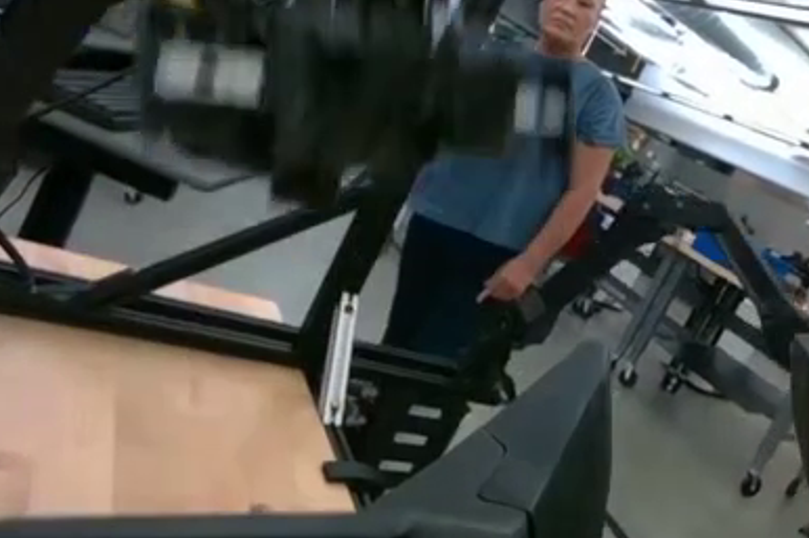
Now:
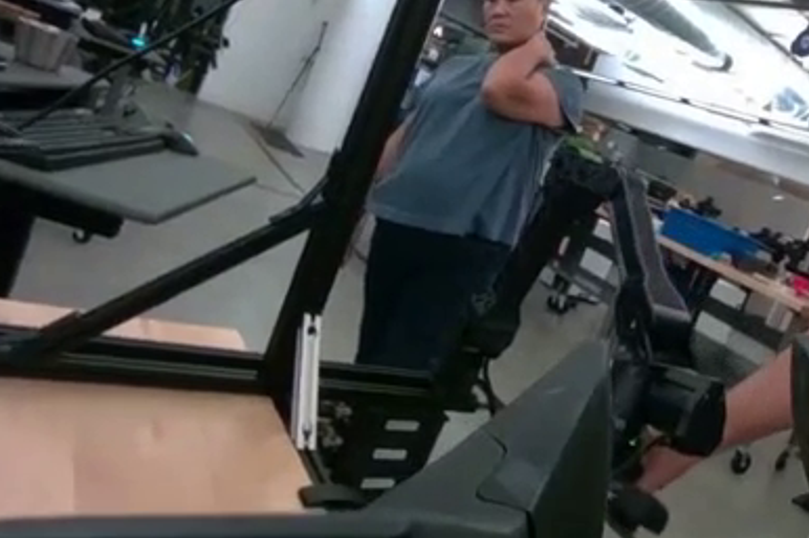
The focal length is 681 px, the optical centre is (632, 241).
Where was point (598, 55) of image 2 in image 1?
[645, 64]
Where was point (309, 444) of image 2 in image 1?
[335, 420]
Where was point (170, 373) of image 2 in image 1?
[210, 337]
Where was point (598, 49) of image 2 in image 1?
[646, 58]
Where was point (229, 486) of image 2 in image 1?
[257, 453]
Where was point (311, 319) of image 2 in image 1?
[349, 298]
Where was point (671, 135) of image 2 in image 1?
[711, 150]
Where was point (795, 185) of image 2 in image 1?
out of view
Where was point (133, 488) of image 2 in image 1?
[167, 445]
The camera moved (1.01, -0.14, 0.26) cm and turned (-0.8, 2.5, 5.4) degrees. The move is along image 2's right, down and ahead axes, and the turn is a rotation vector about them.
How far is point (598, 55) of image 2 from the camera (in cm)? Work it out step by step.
In image 1: (645, 64)
Lens distortion: small
Corrected for the turn = (645, 64) rotated by (0.8, -2.5, -5.4) degrees = (598, 55)
Shift in x = 598 - 598 = 0 px, too small to triangulate
Estimated depth ≈ 556.5 cm
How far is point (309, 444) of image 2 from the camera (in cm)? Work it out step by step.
In image 1: (335, 420)
Lens distortion: small
Corrected for the turn = (335, 420) rotated by (0.8, -2.5, -5.4) degrees = (318, 442)
Shift in x = 318 - 309 = 9 px, too small to triangulate
Estimated depth ≈ 69.4 cm
